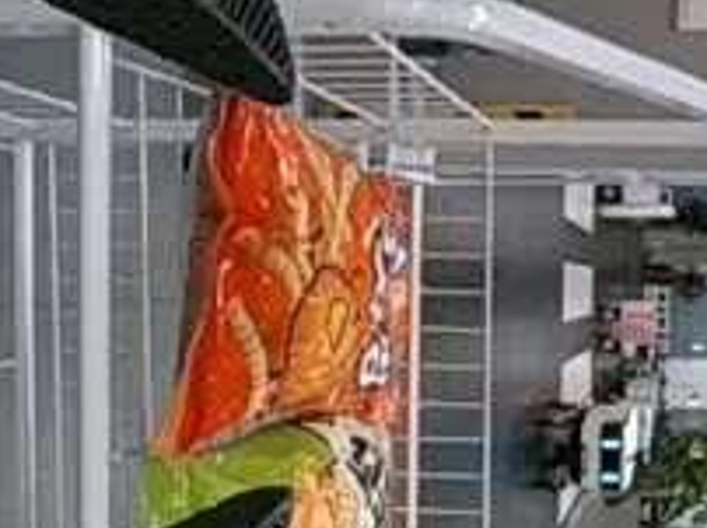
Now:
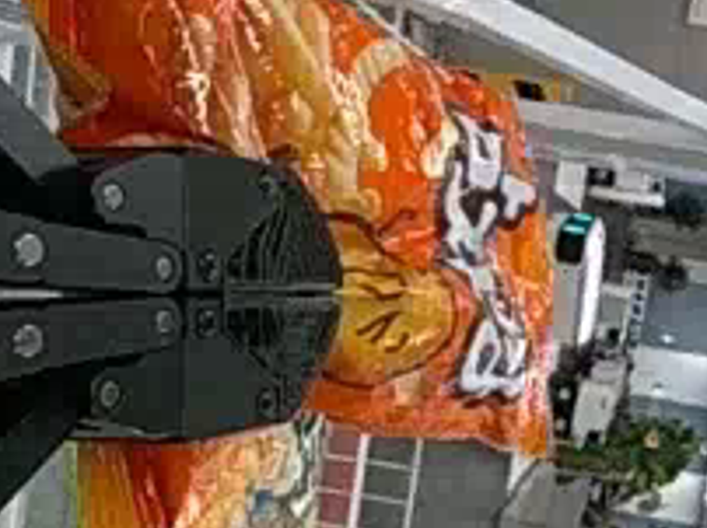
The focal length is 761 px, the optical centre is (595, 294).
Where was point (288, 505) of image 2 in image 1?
out of view
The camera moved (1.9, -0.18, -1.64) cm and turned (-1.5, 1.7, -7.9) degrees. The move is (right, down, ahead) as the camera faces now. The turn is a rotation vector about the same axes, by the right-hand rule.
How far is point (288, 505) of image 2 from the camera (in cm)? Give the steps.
Same point in image 1: out of view, so can't triangulate
Depth by eye ≈ 46.6 cm
